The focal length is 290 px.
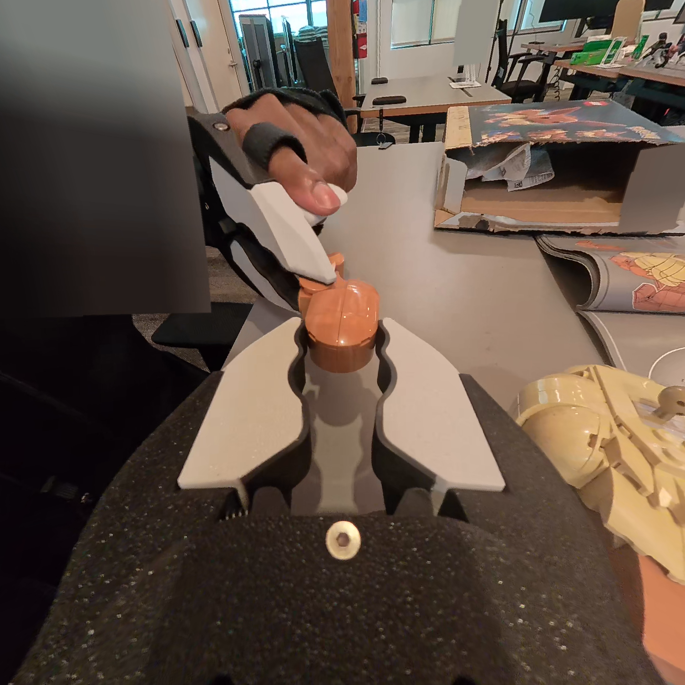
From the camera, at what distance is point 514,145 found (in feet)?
1.309

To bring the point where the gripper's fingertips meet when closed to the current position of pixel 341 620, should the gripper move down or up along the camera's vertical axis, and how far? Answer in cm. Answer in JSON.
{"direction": "down", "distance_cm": 4.9}

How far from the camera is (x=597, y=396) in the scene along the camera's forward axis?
111 millimetres

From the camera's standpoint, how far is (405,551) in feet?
0.159

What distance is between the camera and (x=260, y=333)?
10.79 inches

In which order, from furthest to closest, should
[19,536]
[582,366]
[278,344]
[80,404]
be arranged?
[80,404] > [19,536] > [582,366] > [278,344]

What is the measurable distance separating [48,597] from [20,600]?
0.048ft

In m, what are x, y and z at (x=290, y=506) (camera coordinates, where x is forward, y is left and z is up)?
(0.169, 0.030, -0.097)

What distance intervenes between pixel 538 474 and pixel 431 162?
645mm

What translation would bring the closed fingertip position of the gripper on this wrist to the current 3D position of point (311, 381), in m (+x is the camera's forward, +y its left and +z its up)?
(0.086, 0.024, -0.041)

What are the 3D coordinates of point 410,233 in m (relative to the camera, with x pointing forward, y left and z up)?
(0.383, -0.090, 0.145)

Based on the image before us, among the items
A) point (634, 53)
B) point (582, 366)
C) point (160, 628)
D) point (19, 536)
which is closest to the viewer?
point (160, 628)

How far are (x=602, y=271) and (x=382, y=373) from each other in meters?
0.241

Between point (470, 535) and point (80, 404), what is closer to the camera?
point (470, 535)

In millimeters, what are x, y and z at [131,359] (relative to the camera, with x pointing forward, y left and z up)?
(273, 200, -16)

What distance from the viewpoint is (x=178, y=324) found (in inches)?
18.04

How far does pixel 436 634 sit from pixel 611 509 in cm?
8.5

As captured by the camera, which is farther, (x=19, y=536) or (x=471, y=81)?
(x=471, y=81)

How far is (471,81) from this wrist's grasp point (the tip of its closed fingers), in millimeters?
2508

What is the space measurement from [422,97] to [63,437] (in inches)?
86.00

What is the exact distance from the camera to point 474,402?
0.273 feet

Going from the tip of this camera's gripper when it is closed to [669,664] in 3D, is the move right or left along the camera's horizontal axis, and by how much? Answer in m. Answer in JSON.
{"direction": "right", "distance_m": 0.081}

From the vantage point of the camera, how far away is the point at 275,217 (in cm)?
13.5

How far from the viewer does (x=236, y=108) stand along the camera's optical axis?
0.175 meters

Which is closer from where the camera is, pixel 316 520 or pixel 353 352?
pixel 316 520

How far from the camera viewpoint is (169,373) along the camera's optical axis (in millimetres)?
326

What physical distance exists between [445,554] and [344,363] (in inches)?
3.22
